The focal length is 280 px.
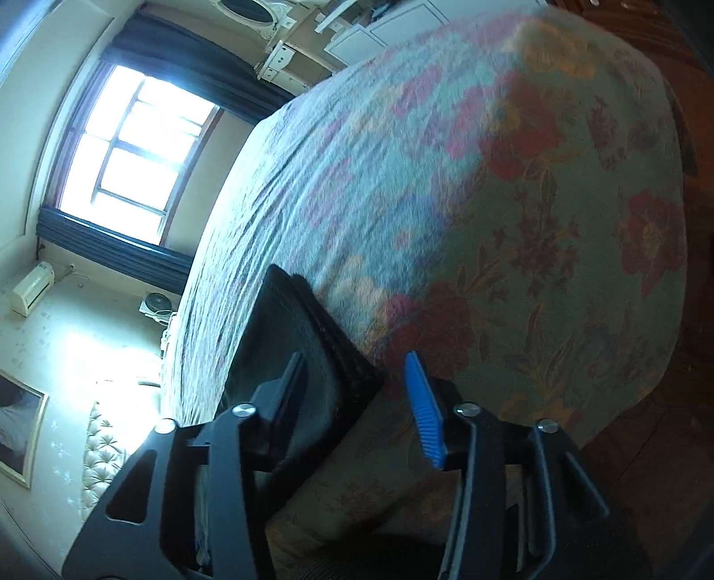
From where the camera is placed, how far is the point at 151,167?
97.00 inches

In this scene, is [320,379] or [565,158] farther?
[320,379]

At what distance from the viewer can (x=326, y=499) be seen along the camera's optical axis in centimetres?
13.6

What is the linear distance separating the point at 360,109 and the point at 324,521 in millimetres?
390

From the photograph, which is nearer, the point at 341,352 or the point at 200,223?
the point at 341,352

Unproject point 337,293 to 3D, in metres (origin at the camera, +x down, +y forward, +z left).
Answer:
(0.003, 0.191, 0.013)

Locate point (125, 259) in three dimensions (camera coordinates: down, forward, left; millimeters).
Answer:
(-358, 2473, 2825)

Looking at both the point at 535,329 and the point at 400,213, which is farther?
the point at 400,213

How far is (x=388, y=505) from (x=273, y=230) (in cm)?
33.4

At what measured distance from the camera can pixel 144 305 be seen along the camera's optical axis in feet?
7.841

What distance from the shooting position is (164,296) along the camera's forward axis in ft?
8.891

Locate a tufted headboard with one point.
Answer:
(107, 442)

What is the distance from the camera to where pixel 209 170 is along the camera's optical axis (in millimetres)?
2742

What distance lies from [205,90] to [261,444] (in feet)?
11.415

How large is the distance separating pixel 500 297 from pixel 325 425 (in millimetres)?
113

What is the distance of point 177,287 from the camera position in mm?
2906

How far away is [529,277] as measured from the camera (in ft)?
0.314

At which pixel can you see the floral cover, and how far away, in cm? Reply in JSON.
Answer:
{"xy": [513, 214], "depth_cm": 10.7}

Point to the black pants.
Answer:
(304, 344)

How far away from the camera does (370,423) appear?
0.437ft
